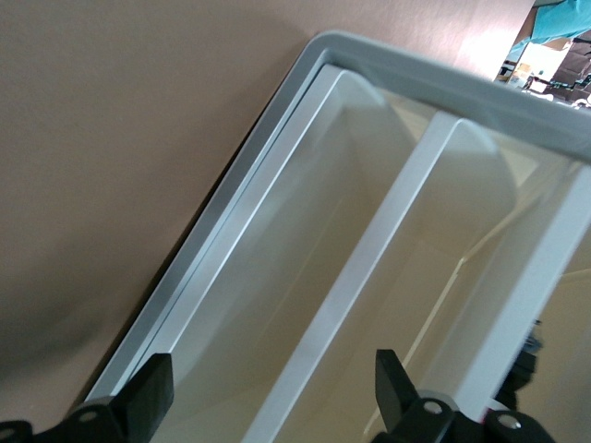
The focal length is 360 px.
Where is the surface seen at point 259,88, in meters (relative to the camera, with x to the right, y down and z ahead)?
(-0.020, -0.070, 0.182)

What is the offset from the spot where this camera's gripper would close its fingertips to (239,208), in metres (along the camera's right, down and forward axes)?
(-0.020, -0.071, 0.019)

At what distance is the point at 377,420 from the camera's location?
45.6cm

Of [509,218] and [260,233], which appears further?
[509,218]

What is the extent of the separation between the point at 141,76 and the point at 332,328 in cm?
12.5

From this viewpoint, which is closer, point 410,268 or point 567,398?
point 567,398

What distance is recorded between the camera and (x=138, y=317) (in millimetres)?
190

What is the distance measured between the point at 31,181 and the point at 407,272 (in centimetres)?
44.4

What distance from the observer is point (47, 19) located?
94mm

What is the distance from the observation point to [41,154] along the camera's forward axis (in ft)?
0.359

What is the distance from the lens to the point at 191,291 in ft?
0.582

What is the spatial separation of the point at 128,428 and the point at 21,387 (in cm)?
7.1

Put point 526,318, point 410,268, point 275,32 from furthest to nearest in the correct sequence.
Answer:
point 410,268, point 275,32, point 526,318

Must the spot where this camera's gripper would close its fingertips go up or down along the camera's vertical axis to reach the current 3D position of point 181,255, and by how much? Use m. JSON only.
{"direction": "up", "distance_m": 0.047}

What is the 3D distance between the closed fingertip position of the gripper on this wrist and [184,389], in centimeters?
9.6

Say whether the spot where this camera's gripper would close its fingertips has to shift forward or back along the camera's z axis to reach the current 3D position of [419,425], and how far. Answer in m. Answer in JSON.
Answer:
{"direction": "back", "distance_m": 0.067}

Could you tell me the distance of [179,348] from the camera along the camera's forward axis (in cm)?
19.9

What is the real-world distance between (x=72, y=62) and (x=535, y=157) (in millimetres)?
195

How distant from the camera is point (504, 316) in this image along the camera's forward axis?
0.476 ft

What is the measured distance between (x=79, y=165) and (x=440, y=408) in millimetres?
139

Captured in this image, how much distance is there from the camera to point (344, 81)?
0.632 feet

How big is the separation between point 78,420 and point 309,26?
19.9 cm

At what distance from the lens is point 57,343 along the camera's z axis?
0.501ft

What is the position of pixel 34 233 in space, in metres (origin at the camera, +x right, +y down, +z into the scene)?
(-0.089, 0.003, 0.120)

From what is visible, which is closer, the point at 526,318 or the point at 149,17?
the point at 149,17

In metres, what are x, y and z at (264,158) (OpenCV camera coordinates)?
(-0.018, -0.035, 0.189)

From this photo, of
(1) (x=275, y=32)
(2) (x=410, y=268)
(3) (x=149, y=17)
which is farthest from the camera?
(2) (x=410, y=268)
